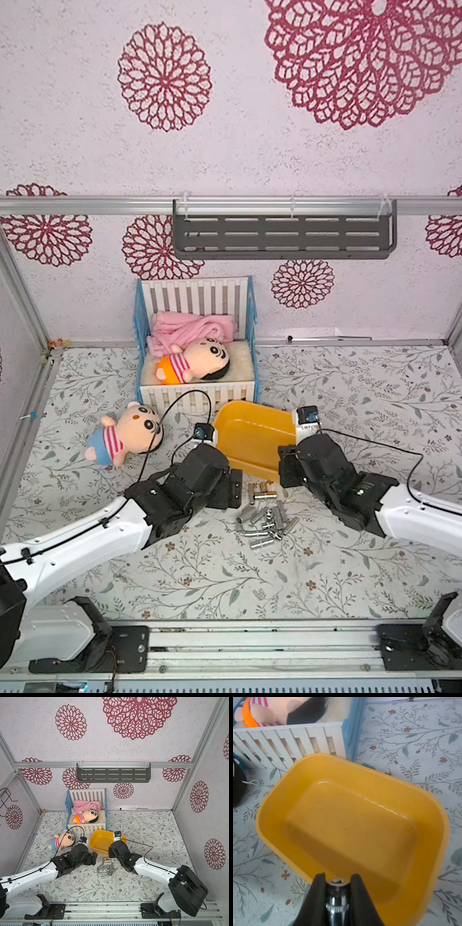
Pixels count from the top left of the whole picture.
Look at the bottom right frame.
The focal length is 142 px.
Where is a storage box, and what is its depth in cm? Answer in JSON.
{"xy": [351, 827], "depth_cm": 24.5}
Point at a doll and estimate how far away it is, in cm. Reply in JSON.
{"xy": [285, 702], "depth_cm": 25.3}
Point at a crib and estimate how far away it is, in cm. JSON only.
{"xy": [290, 741], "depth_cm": 26.9}
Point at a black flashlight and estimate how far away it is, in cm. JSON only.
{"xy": [337, 897], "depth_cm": 7.6}
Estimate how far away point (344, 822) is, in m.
0.25
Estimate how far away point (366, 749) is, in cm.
32.6
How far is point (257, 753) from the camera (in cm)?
31.9
